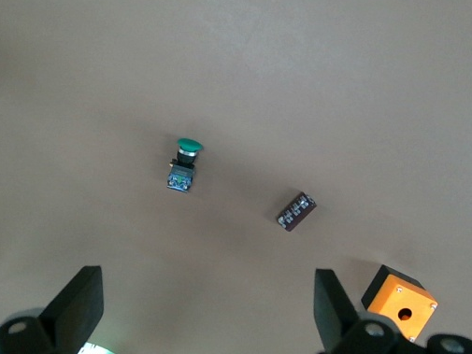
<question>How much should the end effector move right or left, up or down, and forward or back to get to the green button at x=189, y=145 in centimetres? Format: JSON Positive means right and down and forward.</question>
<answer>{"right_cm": -5.7, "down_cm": -1.6, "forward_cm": 39.5}</answer>
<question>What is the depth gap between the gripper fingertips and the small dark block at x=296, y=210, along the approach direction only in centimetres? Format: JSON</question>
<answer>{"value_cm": 39.6}</answer>
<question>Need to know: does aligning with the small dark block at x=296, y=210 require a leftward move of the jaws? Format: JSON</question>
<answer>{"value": false}</answer>
